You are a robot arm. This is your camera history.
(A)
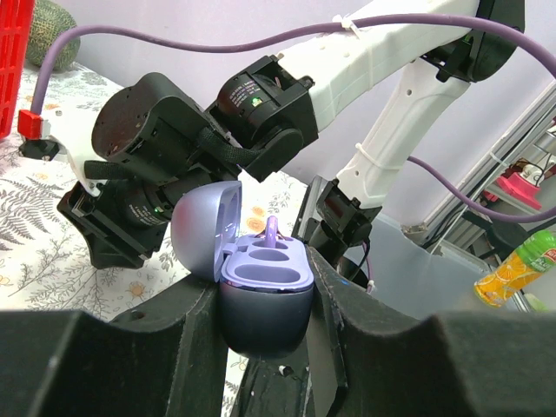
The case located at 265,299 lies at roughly 0.086 metres from the camera.
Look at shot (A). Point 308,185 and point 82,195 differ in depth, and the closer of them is point 82,195.
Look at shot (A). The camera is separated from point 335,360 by 0.073 metres.
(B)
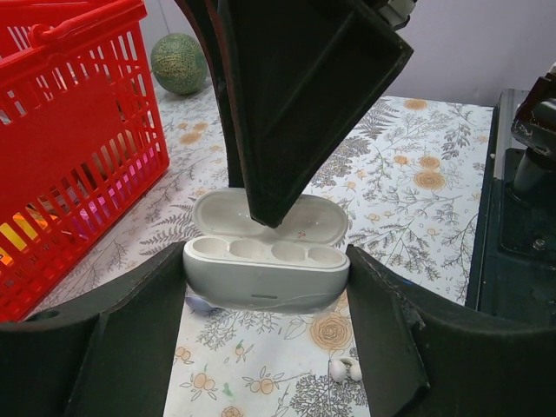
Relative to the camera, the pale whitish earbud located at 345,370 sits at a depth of 0.285 metres.
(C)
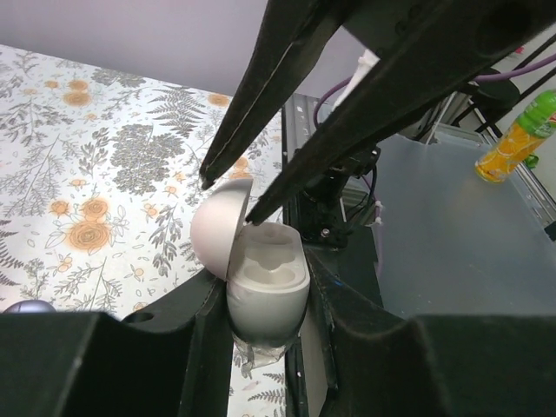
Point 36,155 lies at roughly 0.452 metres from the camera.
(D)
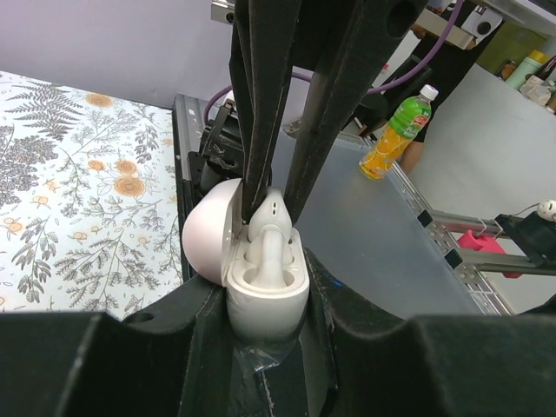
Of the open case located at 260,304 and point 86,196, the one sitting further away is point 86,196.
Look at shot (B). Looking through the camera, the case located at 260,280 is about 0.127 metres away.
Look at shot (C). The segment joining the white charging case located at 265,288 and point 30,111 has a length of 0.572 metres.
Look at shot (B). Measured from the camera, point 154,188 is 0.523 metres away.
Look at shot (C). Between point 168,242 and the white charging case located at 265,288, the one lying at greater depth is point 168,242.
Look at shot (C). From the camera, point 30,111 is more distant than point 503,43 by 0.437 metres.
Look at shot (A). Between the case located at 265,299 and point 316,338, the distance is 0.026 metres.
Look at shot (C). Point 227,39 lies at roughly 0.630 metres from the camera.
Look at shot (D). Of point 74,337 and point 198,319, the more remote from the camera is point 198,319.
